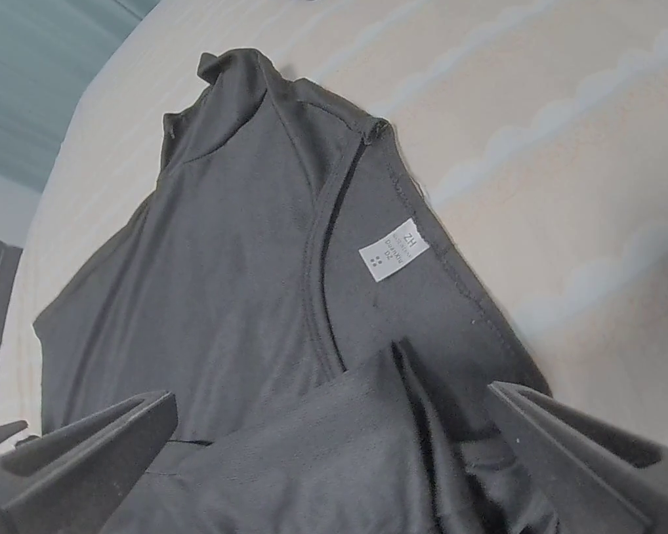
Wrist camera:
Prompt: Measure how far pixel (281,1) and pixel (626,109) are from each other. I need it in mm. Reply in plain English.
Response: Straight-line distance, pixel (281,1) to pixel (626,109): 380 mm.

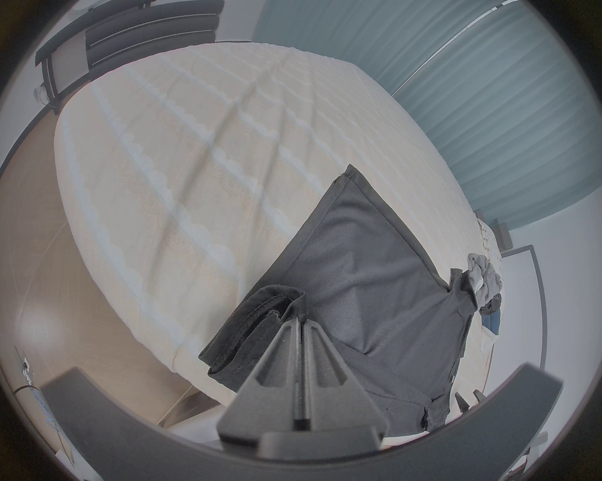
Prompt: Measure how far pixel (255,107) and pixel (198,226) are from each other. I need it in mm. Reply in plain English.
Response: Straight-line distance, pixel (255,107) to pixel (198,226): 209 mm.

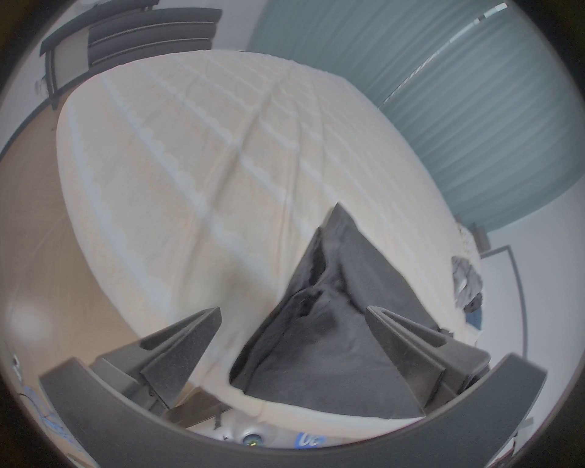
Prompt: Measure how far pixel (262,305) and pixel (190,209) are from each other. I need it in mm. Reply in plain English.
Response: Straight-line distance, pixel (262,305) to pixel (190,209): 106 mm.

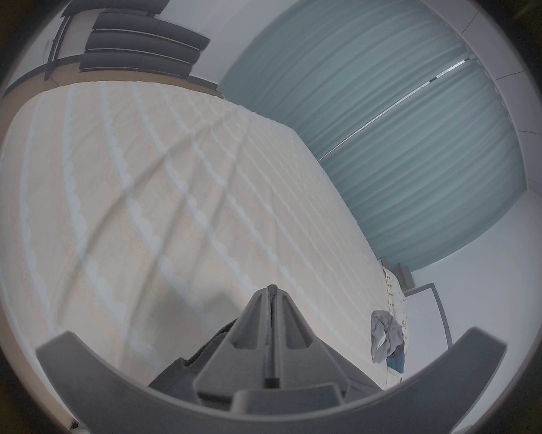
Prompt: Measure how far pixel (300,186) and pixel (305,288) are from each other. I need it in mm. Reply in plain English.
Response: Straight-line distance, pixel (300,186) to pixel (305,288): 368 mm.

